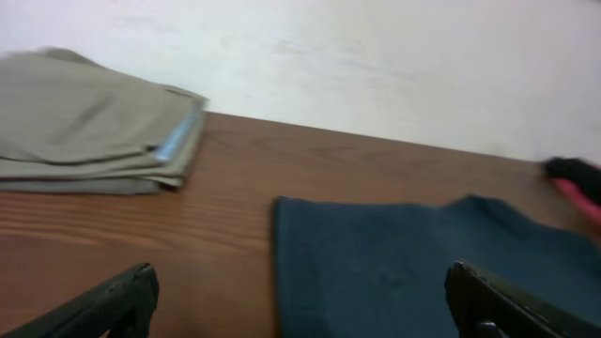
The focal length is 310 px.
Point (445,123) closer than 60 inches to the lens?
yes

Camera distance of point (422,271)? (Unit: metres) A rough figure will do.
0.33 metres

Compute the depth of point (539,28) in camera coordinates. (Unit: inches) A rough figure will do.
23 inches

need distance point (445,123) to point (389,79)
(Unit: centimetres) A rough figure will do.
18 centimetres

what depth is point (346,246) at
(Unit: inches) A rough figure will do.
13 inches

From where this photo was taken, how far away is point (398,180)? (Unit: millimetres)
525 millimetres

